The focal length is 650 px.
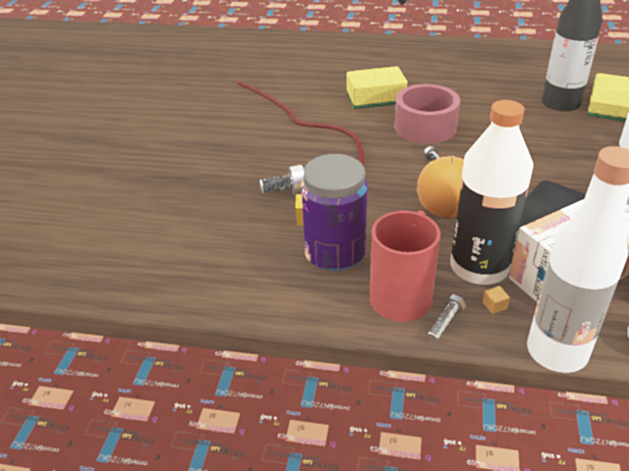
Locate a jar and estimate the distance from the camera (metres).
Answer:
[334, 211], 0.696 metres

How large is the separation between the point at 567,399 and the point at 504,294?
3.739 ft

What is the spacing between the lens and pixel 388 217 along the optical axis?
68.3 centimetres

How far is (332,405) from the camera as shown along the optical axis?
168.9 centimetres

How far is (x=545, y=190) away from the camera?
85.0 centimetres

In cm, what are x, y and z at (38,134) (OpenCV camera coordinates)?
(-42.8, -15.6, 101.5)

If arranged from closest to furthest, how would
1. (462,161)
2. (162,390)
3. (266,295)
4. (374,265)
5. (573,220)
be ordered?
(573,220) → (374,265) → (266,295) → (462,161) → (162,390)

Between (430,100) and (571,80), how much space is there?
21.0 centimetres

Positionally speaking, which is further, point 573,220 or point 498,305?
point 498,305

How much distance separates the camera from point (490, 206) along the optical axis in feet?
2.181

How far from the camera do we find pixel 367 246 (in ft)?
2.592

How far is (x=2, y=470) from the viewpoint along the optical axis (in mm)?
1577

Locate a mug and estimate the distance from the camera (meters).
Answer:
(403, 272), 0.650 meters

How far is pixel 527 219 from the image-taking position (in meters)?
0.807

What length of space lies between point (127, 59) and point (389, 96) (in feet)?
1.672

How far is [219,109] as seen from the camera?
105.9cm

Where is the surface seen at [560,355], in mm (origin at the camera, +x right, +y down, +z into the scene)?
(235, 115, 625)

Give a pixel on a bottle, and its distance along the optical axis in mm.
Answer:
[583, 270], 555 mm

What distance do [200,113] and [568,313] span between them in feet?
2.212

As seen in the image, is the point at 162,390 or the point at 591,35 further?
the point at 162,390
